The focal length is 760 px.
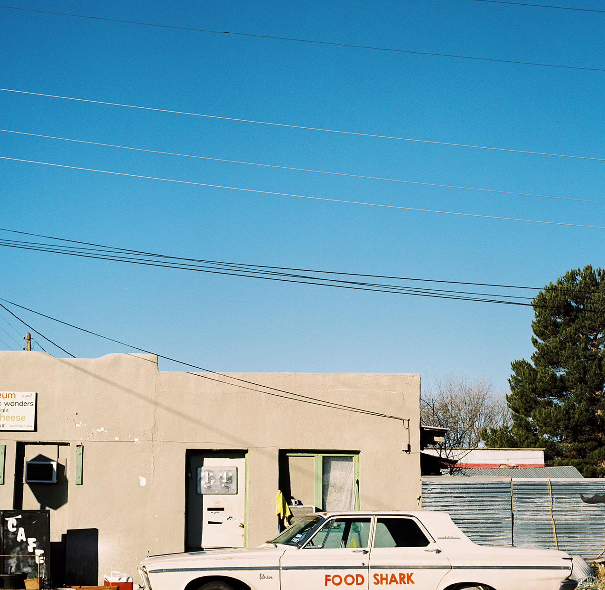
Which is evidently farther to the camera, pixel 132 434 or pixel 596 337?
pixel 596 337

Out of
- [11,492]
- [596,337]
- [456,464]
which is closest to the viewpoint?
[11,492]

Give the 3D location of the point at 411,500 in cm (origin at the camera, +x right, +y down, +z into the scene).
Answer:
(191, 361, 1332)

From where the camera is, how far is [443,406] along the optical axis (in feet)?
192

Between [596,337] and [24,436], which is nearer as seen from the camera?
[24,436]

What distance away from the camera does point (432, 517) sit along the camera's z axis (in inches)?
388

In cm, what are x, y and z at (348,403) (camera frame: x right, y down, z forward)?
(82, 194, 1360)

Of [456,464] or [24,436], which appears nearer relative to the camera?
[24,436]

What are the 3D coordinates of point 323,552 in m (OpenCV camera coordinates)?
(0.26, 3.17, 9.34)

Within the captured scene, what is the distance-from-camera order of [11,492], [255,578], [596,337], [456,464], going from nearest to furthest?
[255,578], [11,492], [456,464], [596,337]

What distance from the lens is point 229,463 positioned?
13435mm

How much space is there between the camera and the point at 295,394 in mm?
13602

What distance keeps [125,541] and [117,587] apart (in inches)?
52.2

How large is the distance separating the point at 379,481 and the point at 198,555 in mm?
4754

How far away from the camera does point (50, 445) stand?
1326 centimetres

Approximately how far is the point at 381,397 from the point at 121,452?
467 cm

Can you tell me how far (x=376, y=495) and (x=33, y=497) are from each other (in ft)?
19.5

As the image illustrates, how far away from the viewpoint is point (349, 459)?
13.6 m

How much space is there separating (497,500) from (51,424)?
798cm

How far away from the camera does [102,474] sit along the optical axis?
13.1m

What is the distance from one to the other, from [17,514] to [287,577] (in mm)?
5090

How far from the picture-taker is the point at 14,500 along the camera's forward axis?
1294 cm

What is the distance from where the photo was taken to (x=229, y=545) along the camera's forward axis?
43.2ft
